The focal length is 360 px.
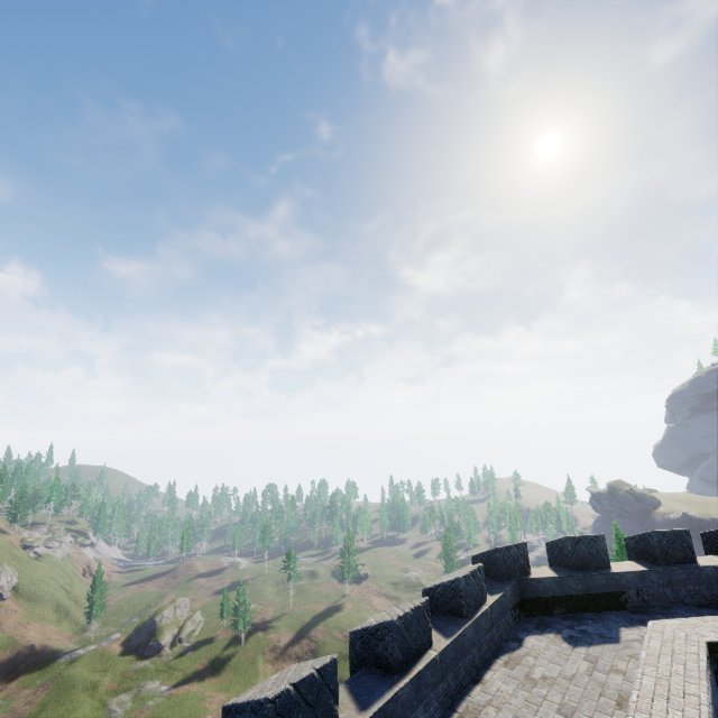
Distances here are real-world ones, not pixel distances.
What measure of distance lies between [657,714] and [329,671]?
5.12 metres

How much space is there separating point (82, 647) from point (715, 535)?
9314 cm

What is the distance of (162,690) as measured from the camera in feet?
172

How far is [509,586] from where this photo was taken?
10.7m

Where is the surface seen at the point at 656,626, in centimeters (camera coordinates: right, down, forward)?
(670, 602, 808)

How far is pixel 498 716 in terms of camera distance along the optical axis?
702 centimetres

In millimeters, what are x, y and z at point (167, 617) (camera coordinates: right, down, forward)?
(-36065, 48756, 67688)

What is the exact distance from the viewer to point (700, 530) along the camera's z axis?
252 ft

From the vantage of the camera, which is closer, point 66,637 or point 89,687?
point 89,687

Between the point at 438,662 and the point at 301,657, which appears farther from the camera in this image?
the point at 301,657

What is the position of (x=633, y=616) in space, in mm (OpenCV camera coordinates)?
(8166, 7665, 10688)

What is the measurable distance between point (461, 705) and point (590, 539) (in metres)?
7.25

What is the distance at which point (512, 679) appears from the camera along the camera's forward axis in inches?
319

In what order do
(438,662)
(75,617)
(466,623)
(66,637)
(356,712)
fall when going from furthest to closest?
(75,617) > (66,637) > (466,623) > (438,662) > (356,712)

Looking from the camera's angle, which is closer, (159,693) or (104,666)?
(159,693)

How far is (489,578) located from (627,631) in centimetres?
363

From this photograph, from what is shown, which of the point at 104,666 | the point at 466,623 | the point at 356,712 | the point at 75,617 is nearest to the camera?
the point at 356,712

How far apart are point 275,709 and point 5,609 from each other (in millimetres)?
97399

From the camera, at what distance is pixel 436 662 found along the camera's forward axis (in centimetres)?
730

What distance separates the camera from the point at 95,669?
2251 inches

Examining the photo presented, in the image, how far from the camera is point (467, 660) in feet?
26.8

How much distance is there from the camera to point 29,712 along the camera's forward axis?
160 feet

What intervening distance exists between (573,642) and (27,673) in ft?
289
